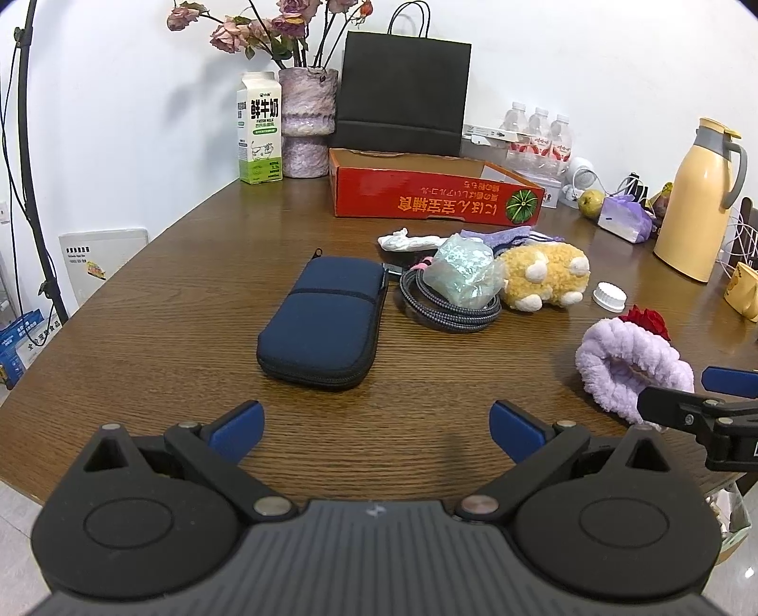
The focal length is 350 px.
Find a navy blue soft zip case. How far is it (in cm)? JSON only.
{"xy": [320, 339], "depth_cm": 20.9}
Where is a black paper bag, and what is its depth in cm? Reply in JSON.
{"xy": [401, 99], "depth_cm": 60.7}
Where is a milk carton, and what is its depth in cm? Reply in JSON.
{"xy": [259, 99], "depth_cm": 55.3}
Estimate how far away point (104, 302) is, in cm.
26.5
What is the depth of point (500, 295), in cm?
29.7
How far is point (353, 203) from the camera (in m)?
0.466
